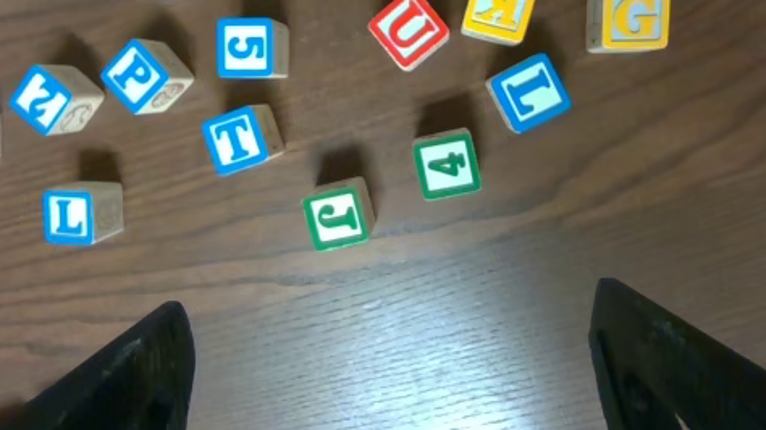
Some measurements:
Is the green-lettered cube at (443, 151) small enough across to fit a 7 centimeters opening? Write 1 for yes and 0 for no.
1

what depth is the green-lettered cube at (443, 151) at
~26.3 centimeters

